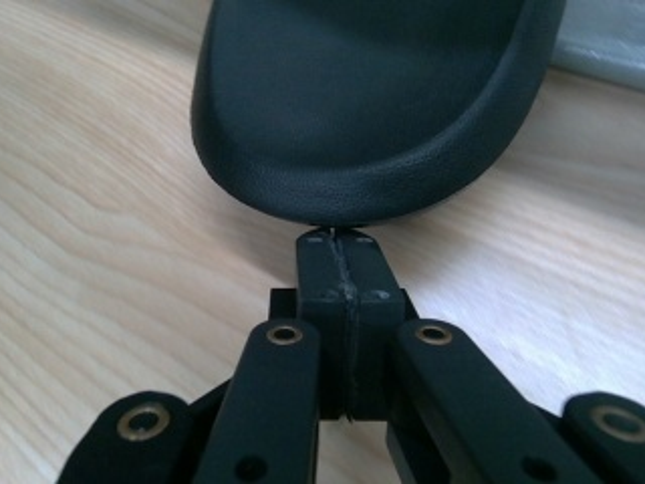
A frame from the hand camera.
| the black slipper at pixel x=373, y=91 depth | 10.1 cm |
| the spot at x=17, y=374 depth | 13.9 cm |
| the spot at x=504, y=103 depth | 9.1 cm |
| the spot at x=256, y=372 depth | 6.3 cm |
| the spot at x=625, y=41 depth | 13.1 cm |
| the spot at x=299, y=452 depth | 4.9 cm |
